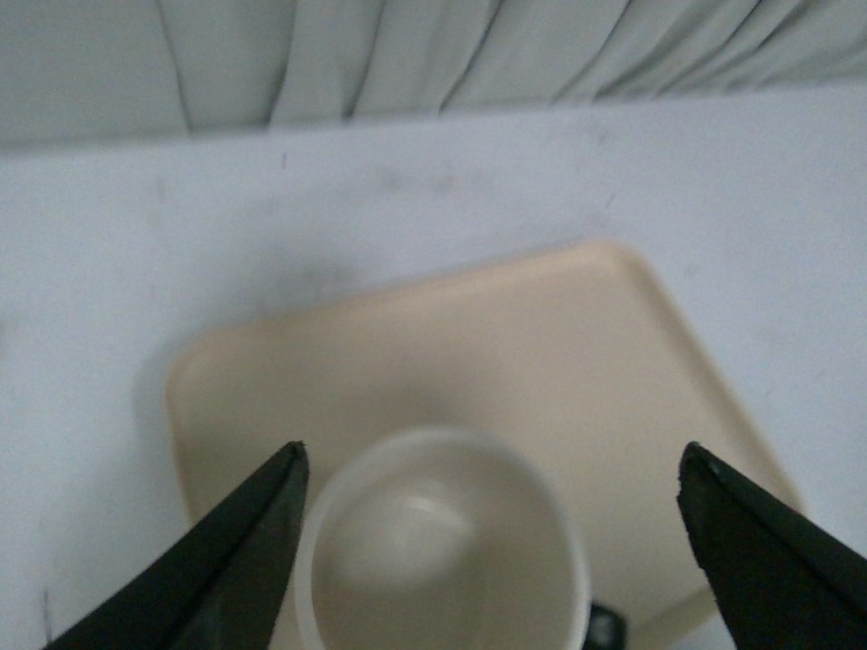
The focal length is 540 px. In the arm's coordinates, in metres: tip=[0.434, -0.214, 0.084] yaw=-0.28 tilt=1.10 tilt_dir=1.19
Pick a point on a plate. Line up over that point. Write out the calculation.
Plate: at (543, 337)
Going straight down, the gripper lands at: (370, 573)
Error right in the image ≈ 0.094 m
Error up in the image ≈ 0.134 m
Image right, in the arm's axes = (cos(yaw), sin(yaw)) = (cos(-0.28), sin(-0.28)) = (0.961, -0.276)
Image up, in the arm's axes = (-sin(yaw), cos(yaw)) = (0.276, 0.961)
Move = error right × image right + error up × image up = 0.094 × (0.961, -0.276) + 0.134 × (0.276, 0.961) = (0.127, 0.103) m
New position = tip + move = (0.434, -0.214) + (0.127, 0.103) = (0.561, -0.111) m
Distance to move = √(0.127² + 0.103²) = 0.164 m
Lined up to begin with (within 0.02 m)? 0.164 ≥ 0.02, so no
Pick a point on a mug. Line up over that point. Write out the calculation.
Mug: at (442, 540)
Going straight down, the gripper lands at: (370, 573)
Error right in the image ≈ 0.032 m
Error up in the image ≈ 0.015 m
Image right, in the arm's axes = (cos(yaw), sin(yaw)) = (cos(-0.28), sin(-0.28)) = (0.961, -0.276)
Image up, in the arm's axes = (-sin(yaw), cos(yaw)) = (0.276, 0.961)
Move = error right × image right + error up × image up = 0.032 × (0.961, -0.276) + 0.015 × (0.276, 0.961) = (0.035, 0.006) m
New position = tip + move = (0.434, -0.214) + (0.035, 0.006) = (0.469, -0.208) m
Distance to move = √(0.035² + 0.006²) = 0.036 m
Lined up to begin with (within 0.02 m)? 0.036 ≥ 0.02, so no
